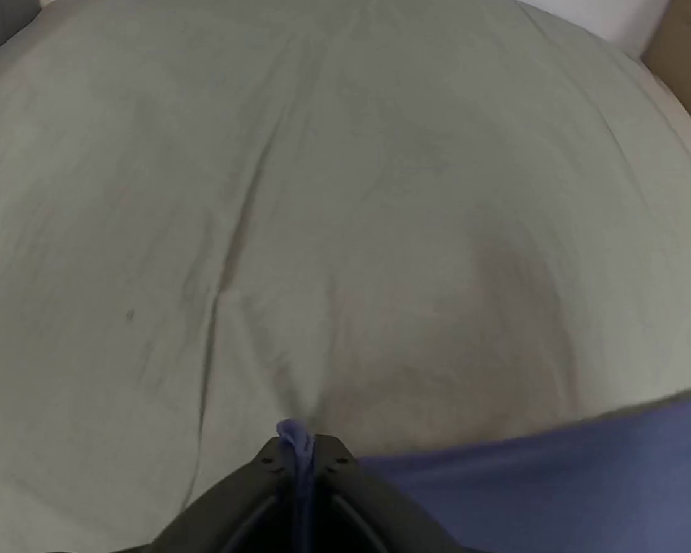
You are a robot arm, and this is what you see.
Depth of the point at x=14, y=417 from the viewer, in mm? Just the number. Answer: 91
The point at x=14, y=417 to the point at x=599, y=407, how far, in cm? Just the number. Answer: 25.5
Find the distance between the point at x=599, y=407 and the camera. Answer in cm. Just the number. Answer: 13.0
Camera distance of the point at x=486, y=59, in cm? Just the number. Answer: 29.7
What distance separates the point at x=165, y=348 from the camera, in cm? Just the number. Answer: 11.9
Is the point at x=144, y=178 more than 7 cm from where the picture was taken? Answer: yes
